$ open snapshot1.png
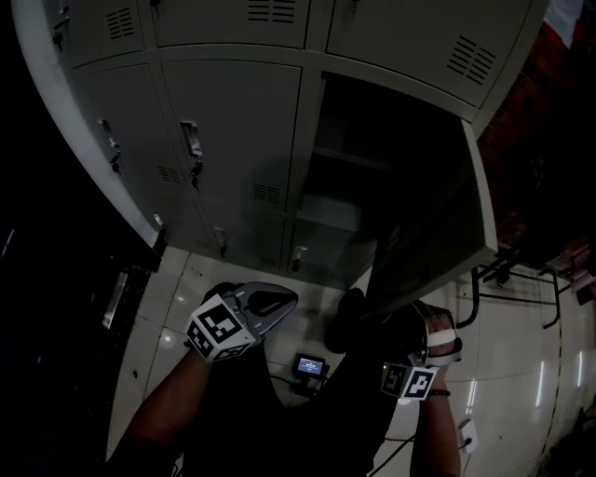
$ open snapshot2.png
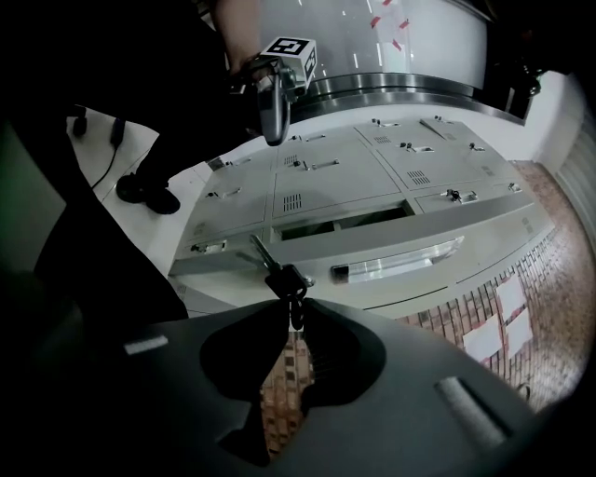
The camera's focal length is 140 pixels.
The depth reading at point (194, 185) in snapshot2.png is 0.695 metres.
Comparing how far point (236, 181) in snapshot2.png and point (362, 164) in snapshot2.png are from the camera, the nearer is point (362, 164) in snapshot2.png.
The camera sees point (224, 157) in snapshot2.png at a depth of 0.793 metres.
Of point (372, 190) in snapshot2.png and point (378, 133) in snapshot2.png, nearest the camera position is point (372, 190) in snapshot2.png.
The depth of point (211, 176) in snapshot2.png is 0.810 metres.
